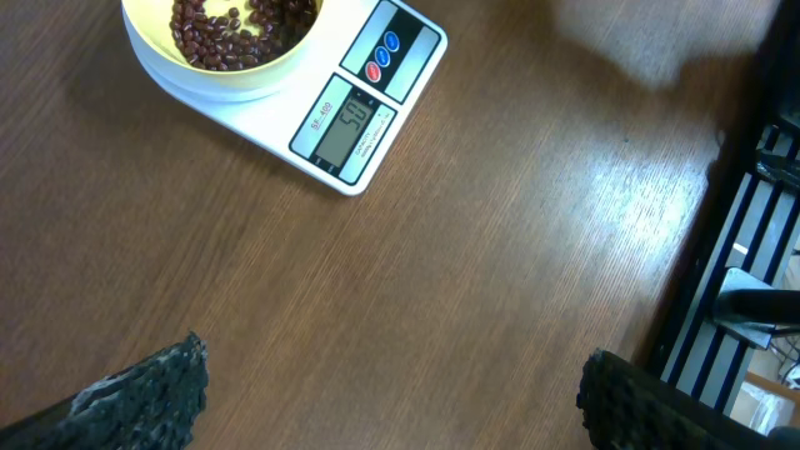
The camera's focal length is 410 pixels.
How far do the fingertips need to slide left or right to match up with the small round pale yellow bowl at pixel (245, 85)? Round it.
10 cm left

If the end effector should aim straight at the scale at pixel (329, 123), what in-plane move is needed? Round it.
5 cm left / 1 cm up

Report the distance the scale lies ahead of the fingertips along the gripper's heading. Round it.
~23 cm

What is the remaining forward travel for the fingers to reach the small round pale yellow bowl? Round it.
~21 cm

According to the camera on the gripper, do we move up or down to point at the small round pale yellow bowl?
Up

